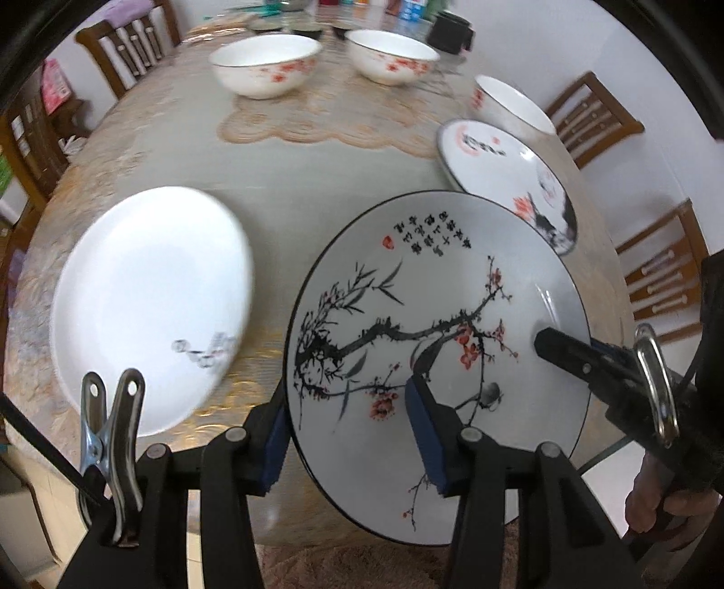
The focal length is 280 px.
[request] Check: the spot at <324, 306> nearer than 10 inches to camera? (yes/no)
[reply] Yes
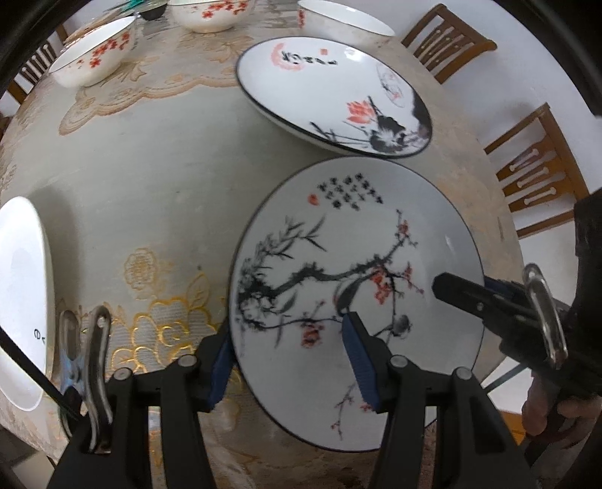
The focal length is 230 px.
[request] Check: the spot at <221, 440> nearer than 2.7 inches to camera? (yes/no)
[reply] No
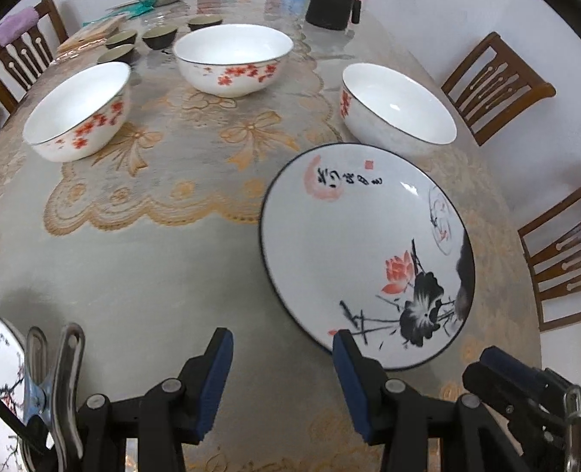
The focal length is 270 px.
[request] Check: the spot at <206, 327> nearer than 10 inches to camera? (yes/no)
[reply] Yes
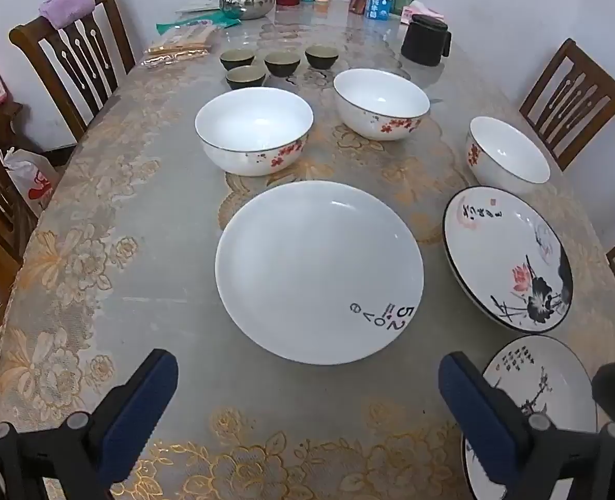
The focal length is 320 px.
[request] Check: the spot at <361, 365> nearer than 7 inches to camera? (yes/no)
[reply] No
